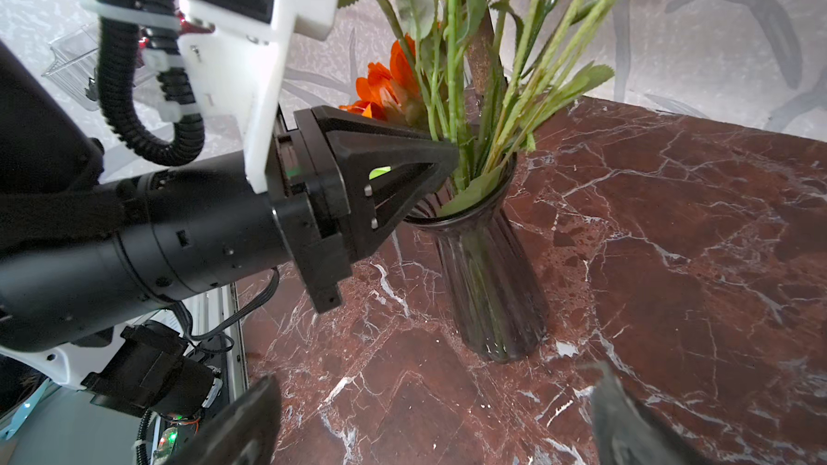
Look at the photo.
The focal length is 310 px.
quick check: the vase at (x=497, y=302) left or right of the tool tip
Confirmed: right.
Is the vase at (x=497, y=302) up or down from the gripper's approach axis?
You'd move down.
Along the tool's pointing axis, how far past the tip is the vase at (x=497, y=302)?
Approximately 0.148 m.
